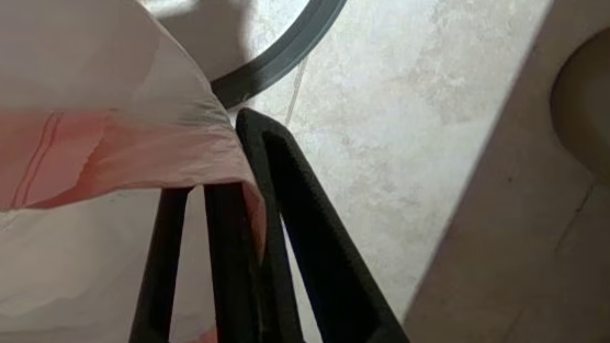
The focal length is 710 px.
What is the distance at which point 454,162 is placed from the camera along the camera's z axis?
0.596 m

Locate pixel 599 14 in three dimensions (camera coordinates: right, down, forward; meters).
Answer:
(0.210, -0.115, 0.555)

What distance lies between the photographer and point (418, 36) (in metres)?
0.514

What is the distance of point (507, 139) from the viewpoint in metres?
0.600

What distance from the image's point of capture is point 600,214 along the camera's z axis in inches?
27.21

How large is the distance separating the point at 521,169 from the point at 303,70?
227 mm

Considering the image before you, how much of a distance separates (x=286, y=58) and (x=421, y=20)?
0.322ft

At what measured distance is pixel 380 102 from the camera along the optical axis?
1.760 ft

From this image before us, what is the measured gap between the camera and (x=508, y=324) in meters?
0.747

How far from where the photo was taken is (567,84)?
570mm

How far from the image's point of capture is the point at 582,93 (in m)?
0.557

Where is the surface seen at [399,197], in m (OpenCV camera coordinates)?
(0.074, 0.021, 0.600)

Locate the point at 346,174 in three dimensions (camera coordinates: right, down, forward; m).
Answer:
(0.029, 0.002, 0.569)

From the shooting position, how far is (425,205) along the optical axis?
2.014 feet
